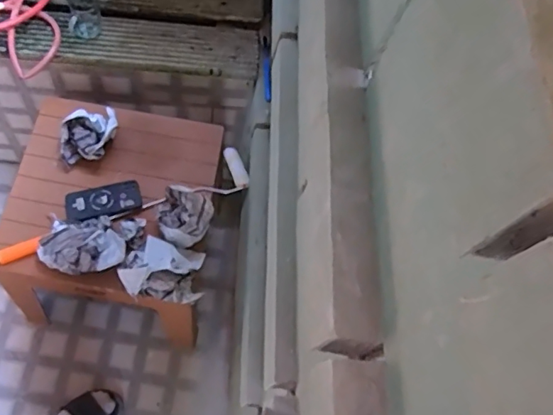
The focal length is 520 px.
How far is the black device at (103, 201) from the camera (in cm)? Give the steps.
Endpoints: (65, 210), (141, 194)
Physical span ≈ 17.8 cm
Apparent span = √((141 − 65)² + (210 − 194)²) = 78 px
Distance from the camera = focal length × physical span ÷ apparent span = 520 × 17.8 ÷ 78 = 118.7 cm
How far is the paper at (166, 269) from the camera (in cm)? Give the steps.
Endpoints: (117, 269), (199, 269)
Physical span ≈ 17.2 cm
Apparent span = 199 − 117 = 82 px
Distance from the camera = focal length × physical span ÷ apparent span = 520 × 17.2 ÷ 82 = 109.1 cm
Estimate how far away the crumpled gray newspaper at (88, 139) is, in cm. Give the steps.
Endpoints: (75, 110), (75, 164)
Physical span ≈ 12.8 cm
Apparent span = 164 − 110 = 54 px
Distance from the camera = focal length × physical span ÷ apparent span = 520 × 12.8 ÷ 54 = 123.3 cm
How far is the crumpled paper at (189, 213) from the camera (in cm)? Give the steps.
Endpoints: (185, 186), (185, 248)
Physical span ≈ 13.3 cm
Apparent span = 248 − 186 = 62 px
Distance from the camera = focal length × physical span ÷ apparent span = 520 × 13.3 ÷ 62 = 111.5 cm
